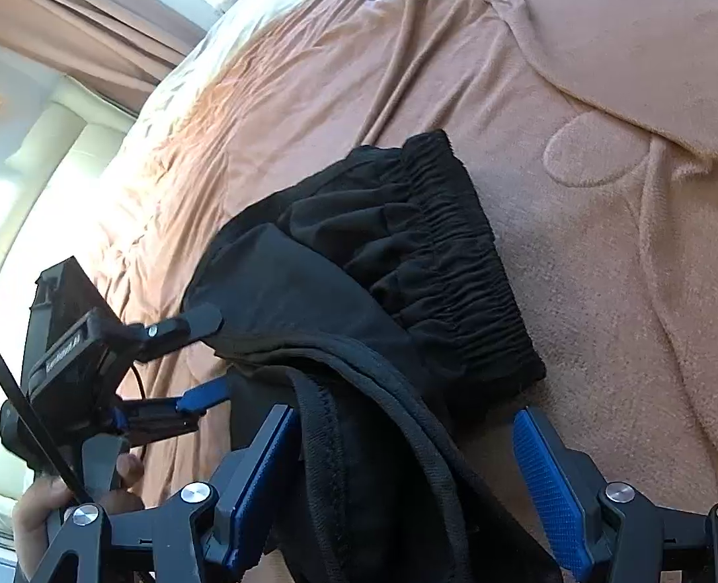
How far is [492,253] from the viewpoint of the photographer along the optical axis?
0.561 ft

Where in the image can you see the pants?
[372, 390]

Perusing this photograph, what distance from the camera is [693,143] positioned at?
0.133 meters

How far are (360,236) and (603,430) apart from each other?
141 mm

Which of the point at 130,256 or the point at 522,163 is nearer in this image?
the point at 522,163

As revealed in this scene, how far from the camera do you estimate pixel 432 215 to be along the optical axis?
19.3 cm

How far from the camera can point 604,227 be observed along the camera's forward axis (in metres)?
0.157

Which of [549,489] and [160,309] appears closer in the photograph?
[549,489]

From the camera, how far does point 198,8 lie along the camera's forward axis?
48.37 inches

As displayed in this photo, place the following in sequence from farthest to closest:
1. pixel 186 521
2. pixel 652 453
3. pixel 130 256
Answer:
pixel 130 256 → pixel 652 453 → pixel 186 521

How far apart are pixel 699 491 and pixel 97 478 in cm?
28.8

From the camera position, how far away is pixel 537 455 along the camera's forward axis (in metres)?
0.090

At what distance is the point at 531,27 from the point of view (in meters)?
0.239

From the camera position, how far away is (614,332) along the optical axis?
0.453ft

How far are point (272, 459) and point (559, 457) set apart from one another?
0.225 feet

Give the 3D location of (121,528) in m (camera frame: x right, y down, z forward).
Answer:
(-0.053, 0.049, 0.069)

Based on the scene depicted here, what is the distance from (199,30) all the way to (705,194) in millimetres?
1671

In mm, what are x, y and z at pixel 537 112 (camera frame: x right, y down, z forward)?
(98, -104, 208)
